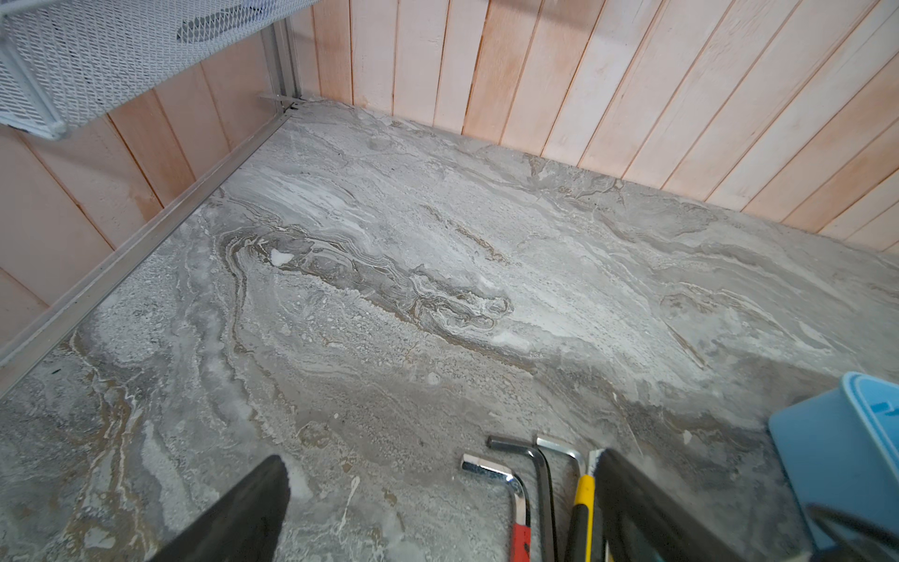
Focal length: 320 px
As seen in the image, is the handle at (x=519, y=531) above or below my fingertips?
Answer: below
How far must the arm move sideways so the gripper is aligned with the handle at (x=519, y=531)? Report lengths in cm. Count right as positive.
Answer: +5.1
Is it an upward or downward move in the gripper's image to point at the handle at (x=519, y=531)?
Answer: down
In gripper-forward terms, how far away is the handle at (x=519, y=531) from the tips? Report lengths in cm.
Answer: 5.2
